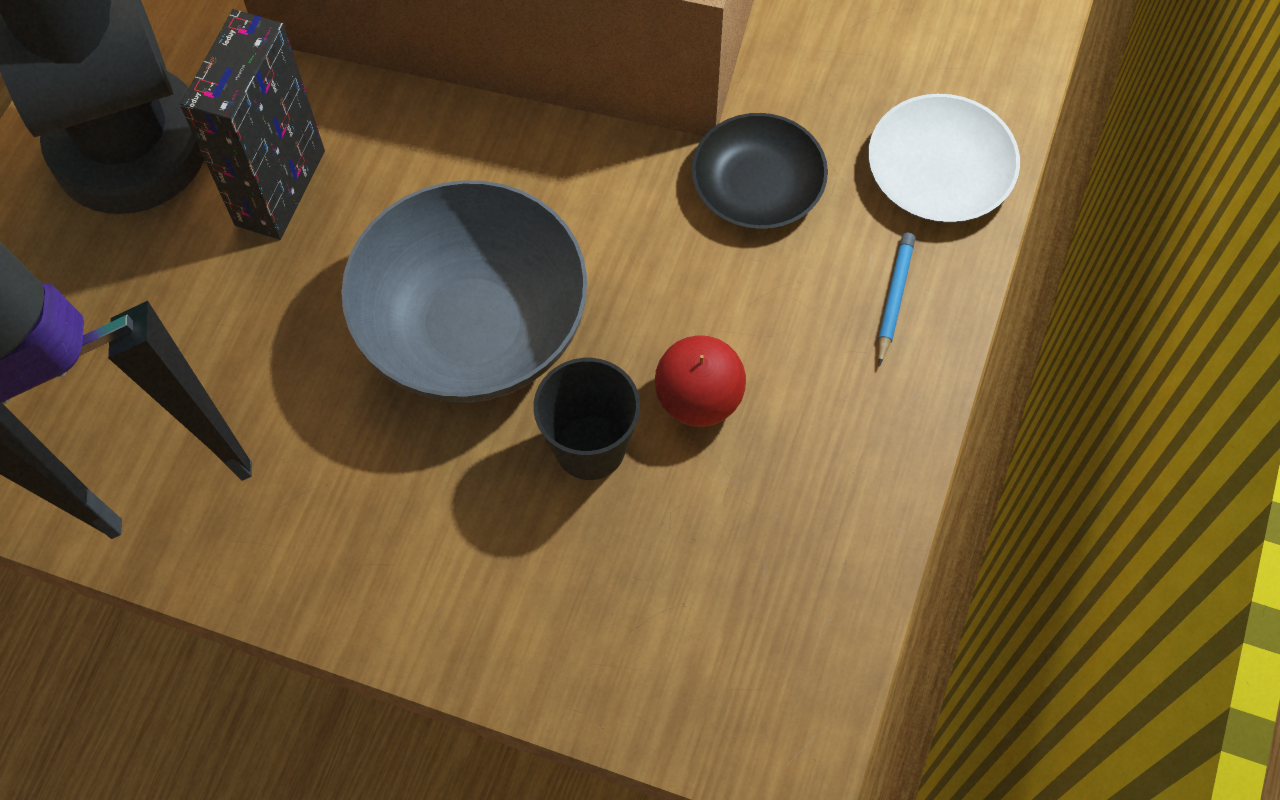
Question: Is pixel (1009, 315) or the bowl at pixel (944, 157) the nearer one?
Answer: The bowl at pixel (944, 157).

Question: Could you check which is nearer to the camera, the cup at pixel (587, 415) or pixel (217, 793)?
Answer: The cup at pixel (587, 415).

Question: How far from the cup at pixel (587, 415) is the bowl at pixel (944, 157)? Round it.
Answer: 0.4 m.

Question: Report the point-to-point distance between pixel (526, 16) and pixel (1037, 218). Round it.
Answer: 1.3 m.

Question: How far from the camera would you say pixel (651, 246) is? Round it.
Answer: 1.3 m.

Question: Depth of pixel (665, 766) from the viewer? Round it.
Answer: 1.1 m.

